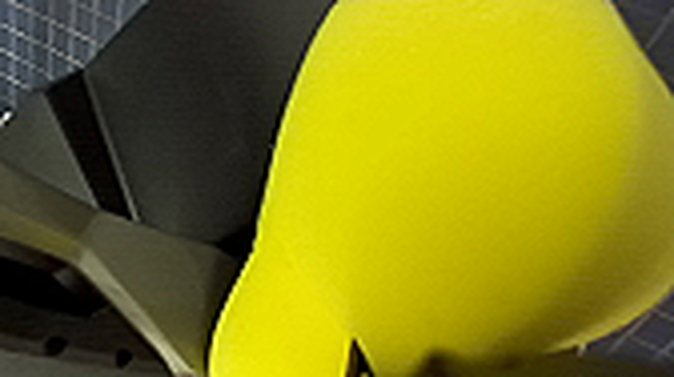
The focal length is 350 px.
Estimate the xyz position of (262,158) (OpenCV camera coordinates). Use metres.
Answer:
(-0.050, -0.026, 0.270)

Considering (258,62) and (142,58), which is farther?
(142,58)

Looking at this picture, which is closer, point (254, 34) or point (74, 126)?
point (254, 34)

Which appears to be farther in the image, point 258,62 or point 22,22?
point 22,22

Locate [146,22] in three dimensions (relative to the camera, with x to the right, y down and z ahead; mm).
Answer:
(-178, -167, 343)

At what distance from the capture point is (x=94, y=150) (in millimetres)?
375

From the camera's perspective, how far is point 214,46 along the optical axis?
263mm

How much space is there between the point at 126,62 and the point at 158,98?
0.061 metres

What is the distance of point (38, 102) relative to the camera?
0.362 meters

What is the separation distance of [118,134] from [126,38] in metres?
0.100

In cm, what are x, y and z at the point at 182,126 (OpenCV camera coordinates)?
(-13.8, -6.2, 33.3)

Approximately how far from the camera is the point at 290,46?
23.9 cm

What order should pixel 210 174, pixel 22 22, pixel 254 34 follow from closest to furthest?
pixel 254 34
pixel 210 174
pixel 22 22

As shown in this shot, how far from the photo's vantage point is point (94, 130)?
381 millimetres

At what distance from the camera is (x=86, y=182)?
0.360 metres

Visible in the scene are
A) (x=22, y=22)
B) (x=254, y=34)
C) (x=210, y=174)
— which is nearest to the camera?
(x=254, y=34)

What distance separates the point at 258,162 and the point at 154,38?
0.603 feet

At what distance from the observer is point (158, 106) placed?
1.136 feet

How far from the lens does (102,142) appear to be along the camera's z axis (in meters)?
0.382

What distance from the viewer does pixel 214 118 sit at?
0.314 m

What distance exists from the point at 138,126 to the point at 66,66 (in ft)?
1.522

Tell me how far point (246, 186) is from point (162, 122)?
0.118m
